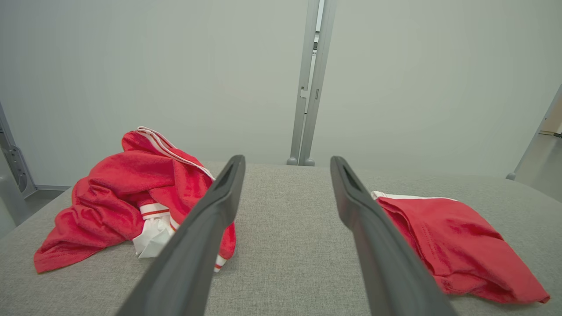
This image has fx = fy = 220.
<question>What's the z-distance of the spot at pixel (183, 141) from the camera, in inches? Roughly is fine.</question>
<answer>30</answer>
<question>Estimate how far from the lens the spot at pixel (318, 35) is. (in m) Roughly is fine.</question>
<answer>0.66</answer>
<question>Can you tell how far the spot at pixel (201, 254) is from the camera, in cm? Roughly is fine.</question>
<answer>6</answer>
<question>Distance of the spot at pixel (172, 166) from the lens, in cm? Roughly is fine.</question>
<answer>27</answer>
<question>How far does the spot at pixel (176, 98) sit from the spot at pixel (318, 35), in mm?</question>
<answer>496</answer>
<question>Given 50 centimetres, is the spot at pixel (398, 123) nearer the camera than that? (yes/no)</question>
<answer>No.</answer>
